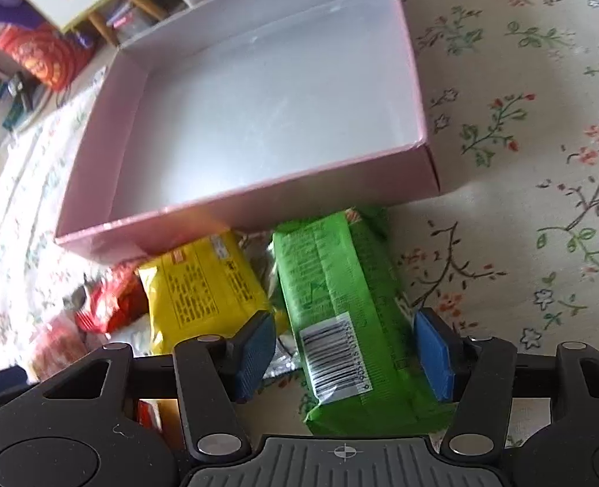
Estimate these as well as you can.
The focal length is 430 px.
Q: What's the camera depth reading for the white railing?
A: not in the image
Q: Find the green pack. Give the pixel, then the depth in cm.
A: column 346, row 301, 15.9cm
